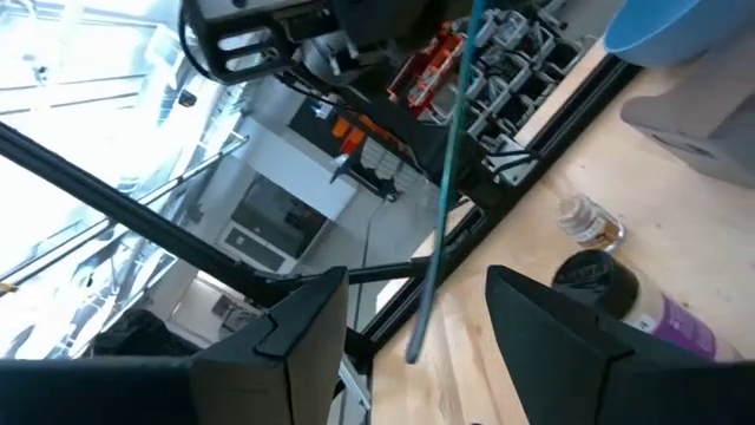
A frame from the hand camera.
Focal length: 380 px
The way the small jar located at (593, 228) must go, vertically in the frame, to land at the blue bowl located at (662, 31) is up.
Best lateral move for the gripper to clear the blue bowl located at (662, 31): left.
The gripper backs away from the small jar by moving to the left.
